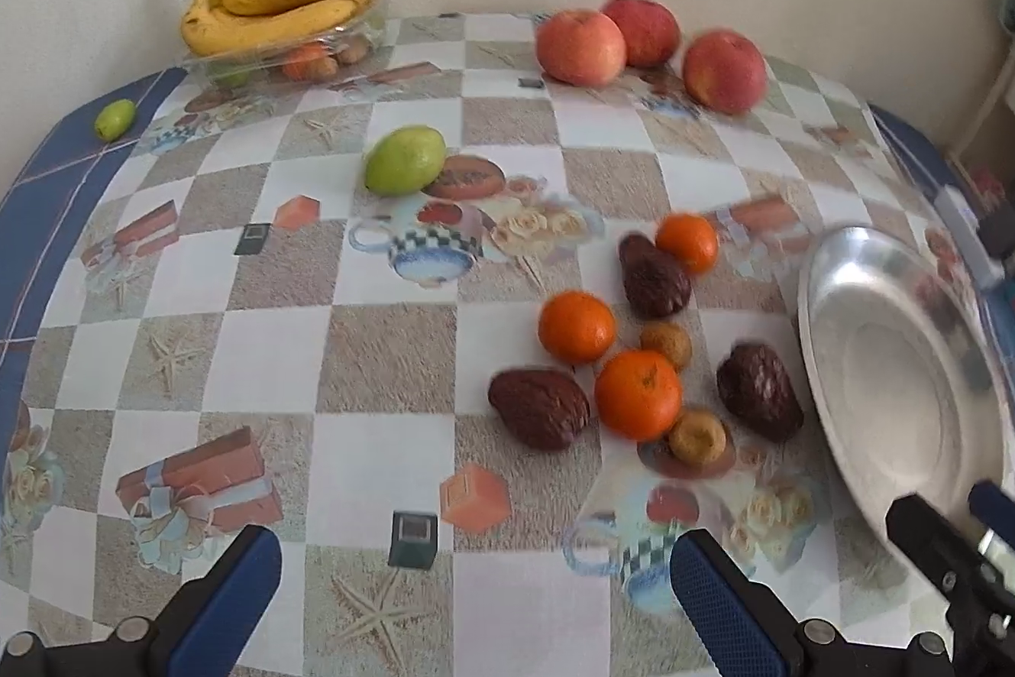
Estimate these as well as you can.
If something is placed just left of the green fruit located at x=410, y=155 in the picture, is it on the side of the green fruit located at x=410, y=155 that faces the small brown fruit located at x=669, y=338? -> No.
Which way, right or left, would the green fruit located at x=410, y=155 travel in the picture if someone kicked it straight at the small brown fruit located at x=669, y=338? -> Right.
